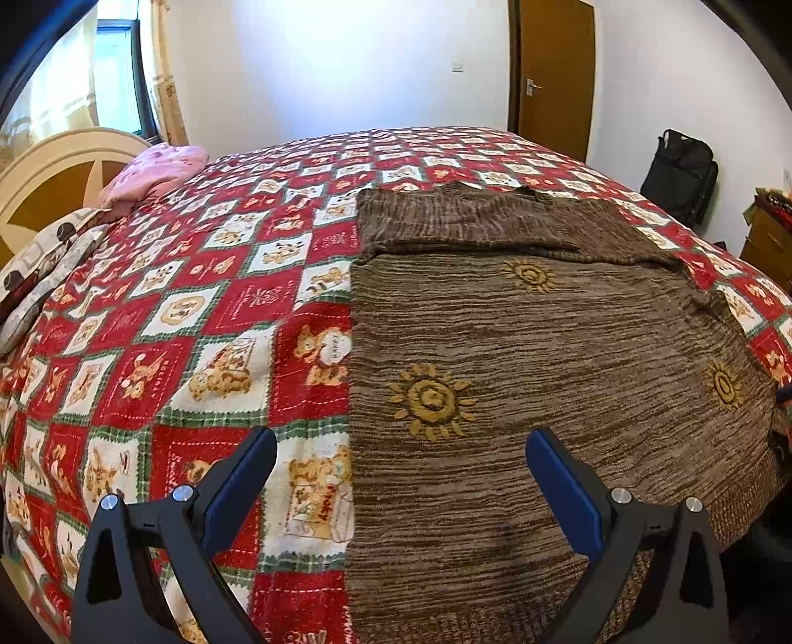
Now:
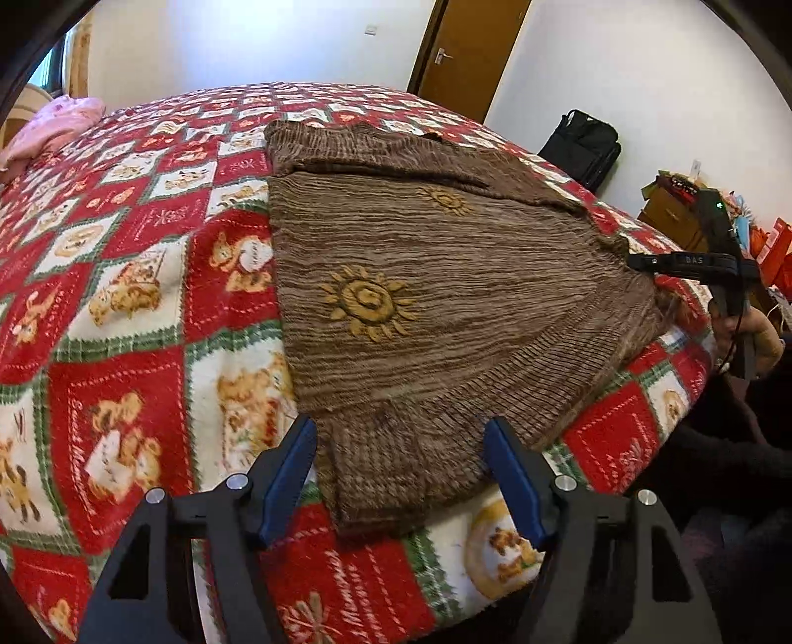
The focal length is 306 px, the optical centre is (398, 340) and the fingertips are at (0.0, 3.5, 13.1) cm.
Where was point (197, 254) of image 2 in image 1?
[283, 347]
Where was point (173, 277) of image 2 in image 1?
[261, 367]
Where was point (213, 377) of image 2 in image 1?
[286, 460]
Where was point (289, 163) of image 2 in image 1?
[372, 246]
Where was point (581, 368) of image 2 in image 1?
[643, 467]
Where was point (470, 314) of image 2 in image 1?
[532, 414]
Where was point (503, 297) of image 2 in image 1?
[575, 390]
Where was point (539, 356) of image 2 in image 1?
[598, 458]
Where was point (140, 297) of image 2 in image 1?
[232, 382]
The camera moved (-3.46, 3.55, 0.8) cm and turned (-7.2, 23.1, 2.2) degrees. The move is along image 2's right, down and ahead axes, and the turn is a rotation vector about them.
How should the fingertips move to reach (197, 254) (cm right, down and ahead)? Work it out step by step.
Same point in image 1: (283, 347)
Lens distortion: too large to triangulate
Depth ~ 14.2 cm
Right of the camera ~ -11.4 cm
Down from the camera ~ -4.9 cm
From the fingertips = (right, down, depth) - fingertips = (-11.4, -4.9, 14.2) - (0.0, 3.5, 13.1) = (-11.4, -8.4, 1.1) cm
Would the fingertips close on that exact spot? no
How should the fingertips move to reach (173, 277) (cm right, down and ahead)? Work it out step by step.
Same point in image 1: (261, 367)
Lens distortion: too large to triangulate
Depth ~ 12.9 cm
Right of the camera ~ -12.1 cm
Down from the camera ~ -3.4 cm
From the fingertips = (right, down, depth) - fingertips = (-12.1, -3.4, 12.9) - (0.0, 3.5, 13.1) = (-12.1, -6.9, -0.2) cm
Would the fingertips close on that exact spot? no
